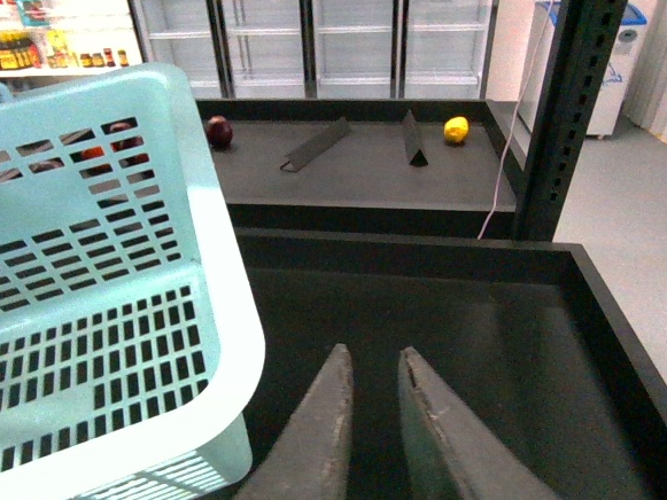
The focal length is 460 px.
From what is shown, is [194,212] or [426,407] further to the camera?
[194,212]

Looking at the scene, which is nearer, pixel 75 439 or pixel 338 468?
pixel 338 468

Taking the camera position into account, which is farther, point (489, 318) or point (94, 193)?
point (489, 318)

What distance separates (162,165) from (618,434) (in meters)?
0.574

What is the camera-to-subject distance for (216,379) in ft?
0.554

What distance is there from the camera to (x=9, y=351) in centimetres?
40.5

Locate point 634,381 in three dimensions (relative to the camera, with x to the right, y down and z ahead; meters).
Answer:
(0.347, 0.152, 0.518)

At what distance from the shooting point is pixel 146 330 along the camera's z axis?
16.06 inches

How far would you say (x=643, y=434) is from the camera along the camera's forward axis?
0.493 m

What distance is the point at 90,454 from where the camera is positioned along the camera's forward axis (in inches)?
5.95

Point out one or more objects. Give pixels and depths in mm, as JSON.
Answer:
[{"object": "basket", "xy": [141, 266], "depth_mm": 433}, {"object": "dark bench", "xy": [473, 323], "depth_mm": 694}, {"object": "yellow fruit", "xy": [457, 130], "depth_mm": 1247}]

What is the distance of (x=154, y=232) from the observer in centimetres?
40.2

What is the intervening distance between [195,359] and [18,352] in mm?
163

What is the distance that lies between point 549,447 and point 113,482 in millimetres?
511

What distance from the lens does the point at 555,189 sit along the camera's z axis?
2.318ft

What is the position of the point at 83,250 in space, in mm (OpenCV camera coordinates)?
(-215, 0, 391)

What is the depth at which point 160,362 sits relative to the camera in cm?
37.7

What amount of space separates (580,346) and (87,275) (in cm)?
63.1
